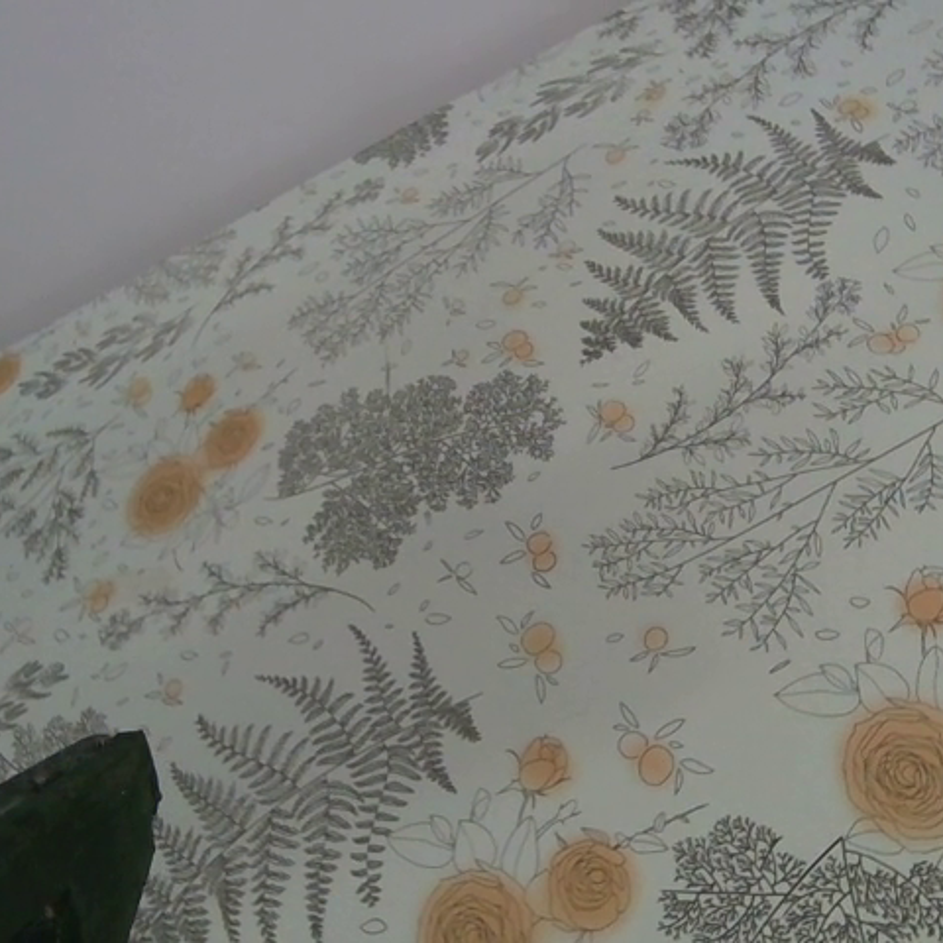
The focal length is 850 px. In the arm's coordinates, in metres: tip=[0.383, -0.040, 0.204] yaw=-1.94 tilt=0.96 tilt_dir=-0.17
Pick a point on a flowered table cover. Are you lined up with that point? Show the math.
Flowered table cover: at (733, 431)
Spot straight below the gripper: (725, 873)
Gap right in the image ≈ 0.019 m
Gap up in the image ≈ 0.152 m
Image right, in the arm's axes = (cos(yaw), sin(yaw)) = (cos(-1.94), sin(-1.94)) = (-0.361, -0.933)
Image up, in the arm's axes = (-sin(yaw), cos(yaw)) = (0.933, -0.361)
Move = gap right × image right + gap up × image up = 0.019 × (-0.361, -0.933) + 0.152 × (0.933, -0.361) = (0.135, -0.073) m
Target = tip + move = (0.383, -0.040) + (0.135, -0.073) = (0.518, -0.113) m
Distance to move = √(0.135² + (-0.073)²) = 0.153 m
Lined up (within 0.02 m)? 0.153 ≥ 0.02, so no
